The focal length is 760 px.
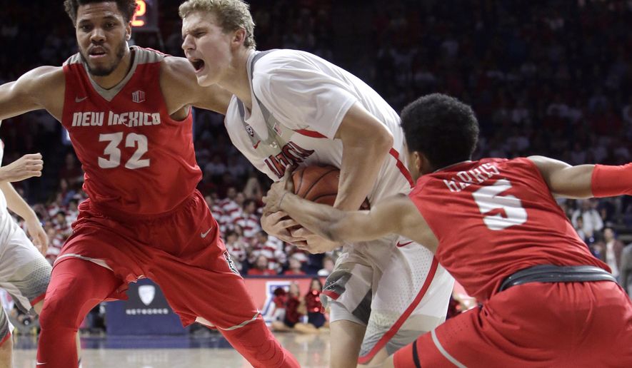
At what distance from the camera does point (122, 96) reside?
379 cm

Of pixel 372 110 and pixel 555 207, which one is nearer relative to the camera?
pixel 555 207

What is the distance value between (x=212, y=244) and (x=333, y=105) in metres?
1.33

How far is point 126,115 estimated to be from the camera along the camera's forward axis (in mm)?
3771

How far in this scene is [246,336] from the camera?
3949mm

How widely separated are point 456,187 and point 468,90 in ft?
46.9

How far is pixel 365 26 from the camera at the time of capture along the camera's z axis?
1891 centimetres

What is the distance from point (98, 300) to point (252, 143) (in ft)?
3.47

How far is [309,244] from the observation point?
3.29m

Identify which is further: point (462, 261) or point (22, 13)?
point (22, 13)

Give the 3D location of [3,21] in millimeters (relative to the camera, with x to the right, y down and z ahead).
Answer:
(-7288, -3811, 17859)

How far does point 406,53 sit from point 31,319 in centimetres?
1076

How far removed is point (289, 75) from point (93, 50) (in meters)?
1.18

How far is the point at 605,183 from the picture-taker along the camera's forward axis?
2.91 metres

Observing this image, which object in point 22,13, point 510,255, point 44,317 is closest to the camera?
point 510,255

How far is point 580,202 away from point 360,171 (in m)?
10.2

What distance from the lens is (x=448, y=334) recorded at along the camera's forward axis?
8.70 ft

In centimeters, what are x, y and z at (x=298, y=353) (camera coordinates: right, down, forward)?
(-19, 181, 816)

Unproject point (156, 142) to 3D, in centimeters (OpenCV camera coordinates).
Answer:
(-80, -20, 380)

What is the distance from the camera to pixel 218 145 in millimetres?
15781

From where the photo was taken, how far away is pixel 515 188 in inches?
109

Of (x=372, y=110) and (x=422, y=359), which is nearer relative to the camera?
(x=422, y=359)

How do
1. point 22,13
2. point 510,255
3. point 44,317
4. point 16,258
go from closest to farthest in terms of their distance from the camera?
point 510,255 < point 44,317 < point 16,258 < point 22,13
